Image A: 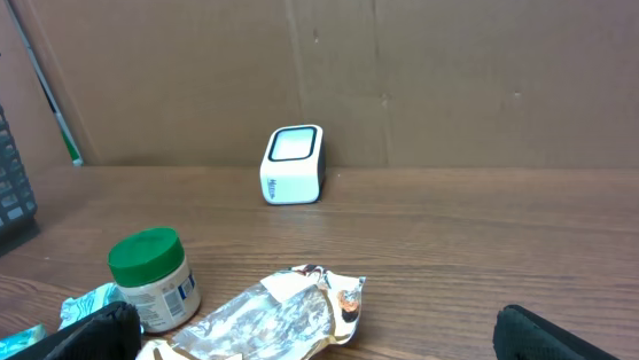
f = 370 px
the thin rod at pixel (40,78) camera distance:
923 mm
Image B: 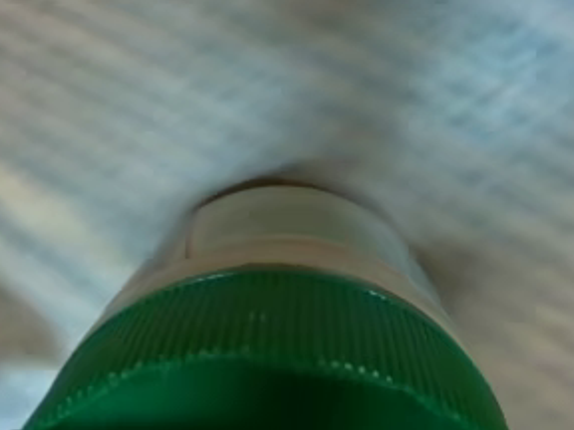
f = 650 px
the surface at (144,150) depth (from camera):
145 mm
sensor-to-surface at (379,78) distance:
138 mm
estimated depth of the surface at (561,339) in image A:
71 mm
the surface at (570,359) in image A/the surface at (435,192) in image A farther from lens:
the surface at (435,192) in image A
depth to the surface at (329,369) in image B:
62 mm
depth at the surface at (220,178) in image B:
145 mm
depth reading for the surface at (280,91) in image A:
667 mm
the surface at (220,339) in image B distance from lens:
64 mm
